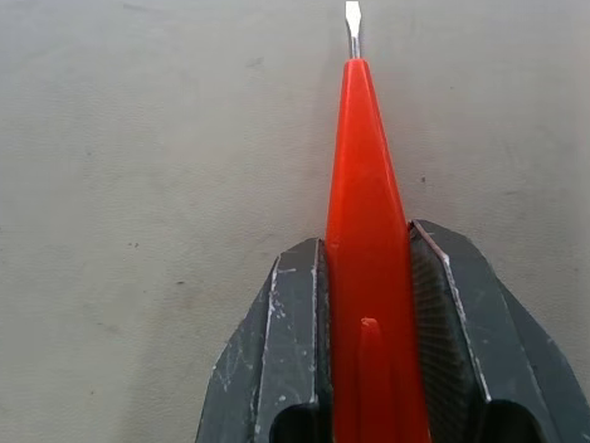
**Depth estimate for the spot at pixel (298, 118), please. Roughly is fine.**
Maybe 12 centimetres.

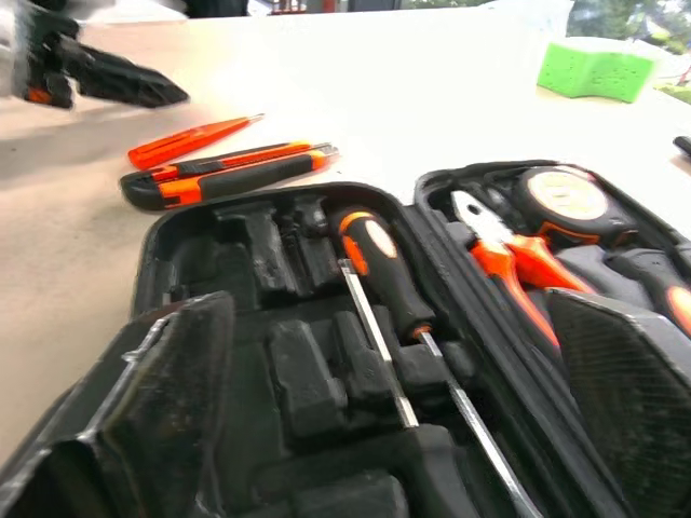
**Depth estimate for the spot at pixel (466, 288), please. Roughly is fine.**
Maybe 20 centimetres.

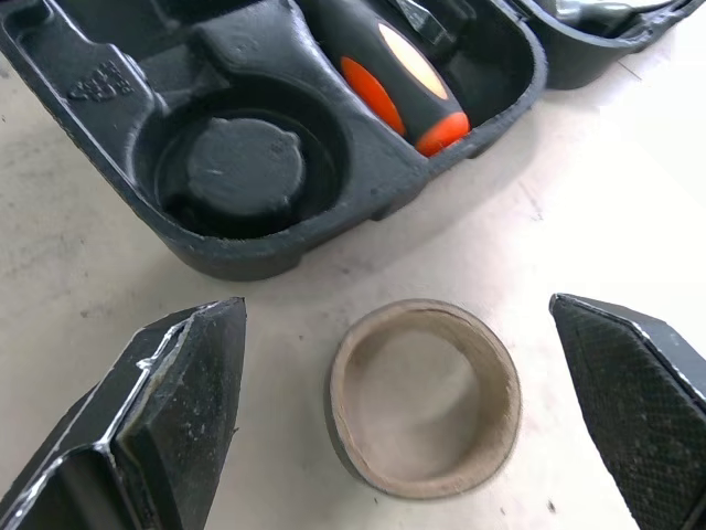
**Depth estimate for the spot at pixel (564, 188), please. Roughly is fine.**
Maybe 16 centimetres.

